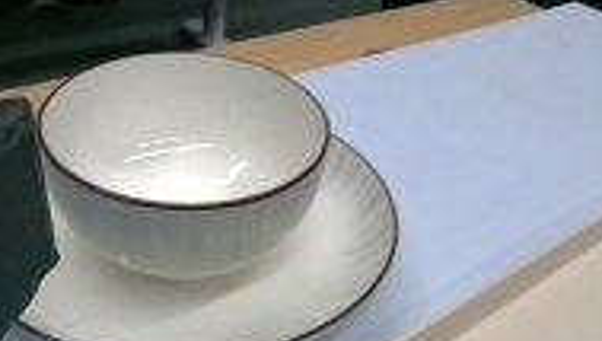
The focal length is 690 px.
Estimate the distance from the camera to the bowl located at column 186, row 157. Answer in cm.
approx. 33.2 centimetres
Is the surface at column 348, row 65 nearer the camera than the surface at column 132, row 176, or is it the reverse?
the surface at column 132, row 176
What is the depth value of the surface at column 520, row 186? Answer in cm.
approx. 39.7 centimetres
